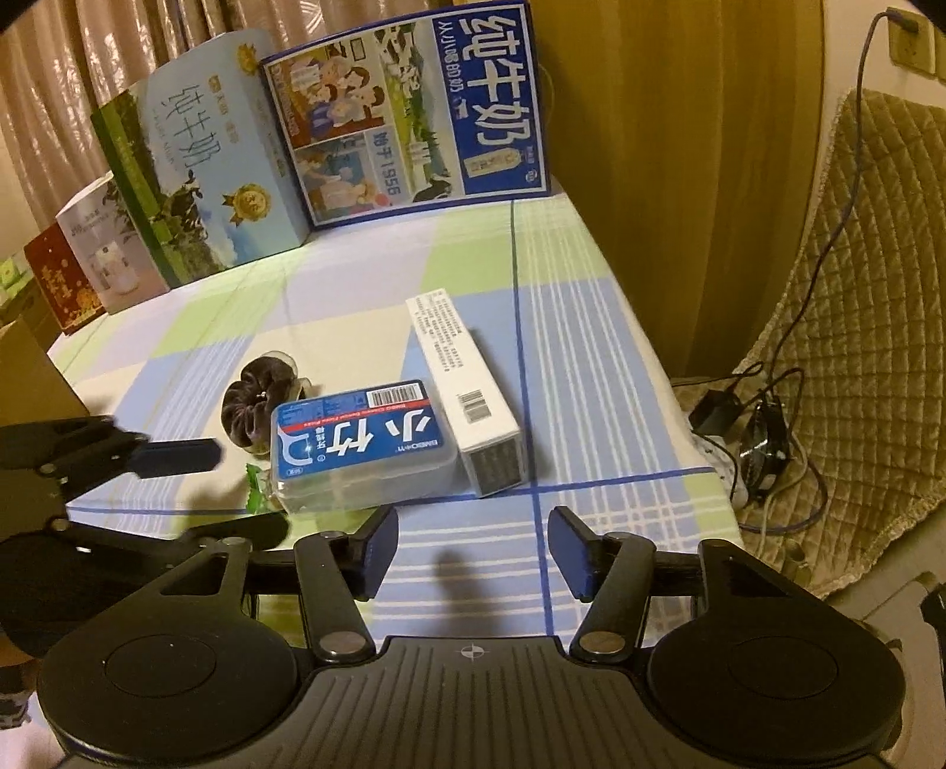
Is the breadth of the white carton at (467, 385) smaller than 1 centimeter? Yes or no? Write null for anything that's not in the picture. Answer: No.
Does this frame include the dark scrunchie? Yes or no? Answer: Yes.
